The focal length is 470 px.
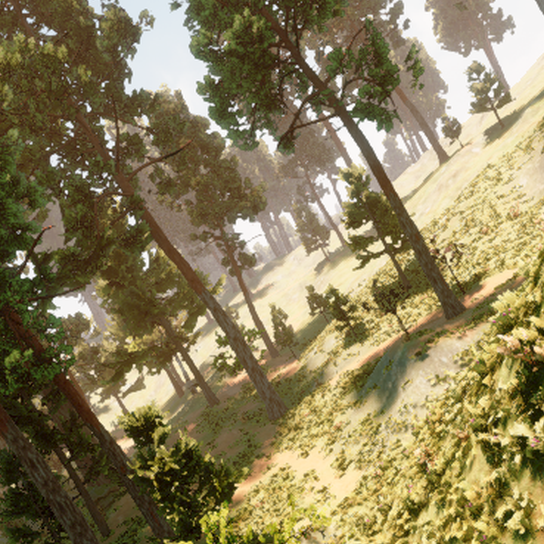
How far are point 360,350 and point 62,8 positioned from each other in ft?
84.9

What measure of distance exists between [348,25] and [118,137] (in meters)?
36.5

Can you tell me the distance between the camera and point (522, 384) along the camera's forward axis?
7502 millimetres

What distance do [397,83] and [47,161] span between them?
21276 millimetres

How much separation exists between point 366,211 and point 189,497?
23.2 meters

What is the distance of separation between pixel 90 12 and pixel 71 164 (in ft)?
30.0

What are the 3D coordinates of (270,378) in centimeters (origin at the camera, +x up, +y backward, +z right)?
(-847, -3599, -13)

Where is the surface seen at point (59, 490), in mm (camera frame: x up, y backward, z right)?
(-7536, -15060, -7323)

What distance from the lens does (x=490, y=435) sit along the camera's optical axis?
27.8 ft

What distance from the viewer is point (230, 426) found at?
3015 cm

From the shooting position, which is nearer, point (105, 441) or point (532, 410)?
point (532, 410)

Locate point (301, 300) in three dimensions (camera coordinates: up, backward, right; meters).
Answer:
(-4.10, -62.17, 3.81)

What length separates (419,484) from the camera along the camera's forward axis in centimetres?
1088

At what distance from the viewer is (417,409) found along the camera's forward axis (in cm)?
1542

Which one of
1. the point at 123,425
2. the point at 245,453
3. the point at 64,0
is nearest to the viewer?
the point at 123,425

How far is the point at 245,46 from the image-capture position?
19.5m

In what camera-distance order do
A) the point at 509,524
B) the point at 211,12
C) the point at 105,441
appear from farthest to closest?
the point at 211,12
the point at 105,441
the point at 509,524

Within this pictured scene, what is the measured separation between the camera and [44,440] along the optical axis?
2124 centimetres

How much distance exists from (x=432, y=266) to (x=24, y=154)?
26.7 m

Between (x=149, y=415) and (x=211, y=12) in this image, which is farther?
(x=211, y=12)

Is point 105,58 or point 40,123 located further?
point 105,58

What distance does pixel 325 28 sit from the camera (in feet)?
74.1

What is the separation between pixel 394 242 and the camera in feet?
102
